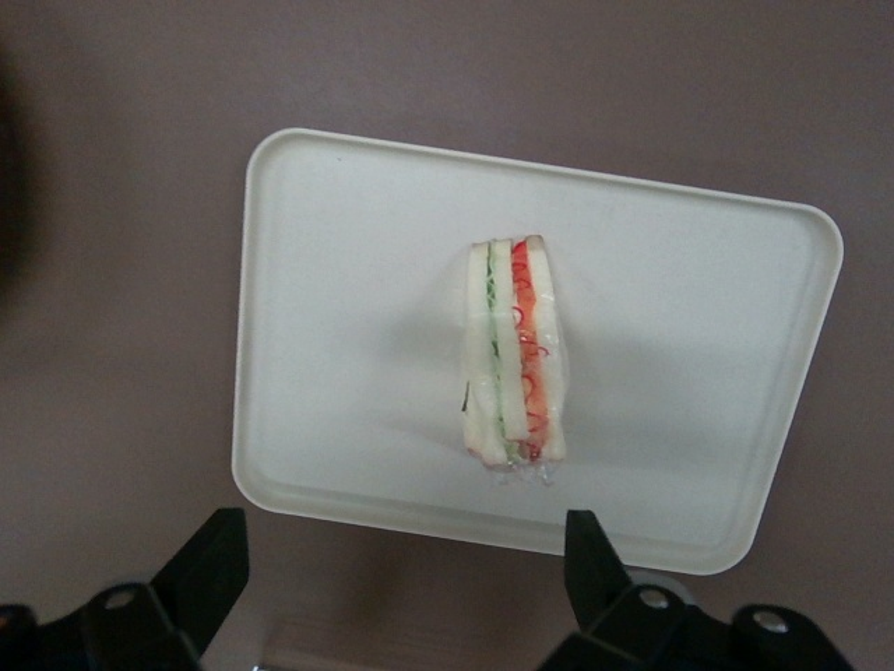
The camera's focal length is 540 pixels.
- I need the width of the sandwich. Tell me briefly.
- About 56 mm.
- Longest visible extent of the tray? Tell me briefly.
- Around 387 mm long.
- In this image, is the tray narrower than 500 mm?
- yes
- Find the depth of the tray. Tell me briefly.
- Roughly 363 mm from the viewpoint.
